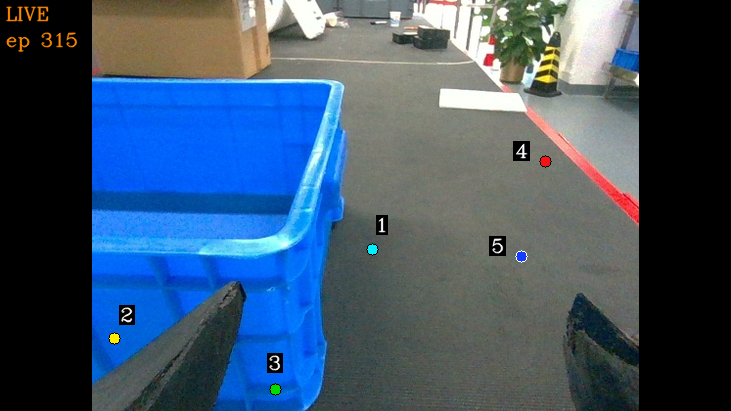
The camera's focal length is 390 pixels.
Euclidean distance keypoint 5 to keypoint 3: 0.322 m.
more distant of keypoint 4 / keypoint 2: Keypoint 4.
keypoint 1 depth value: 0.470 m.
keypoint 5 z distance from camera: 0.467 m.
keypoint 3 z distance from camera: 0.273 m.
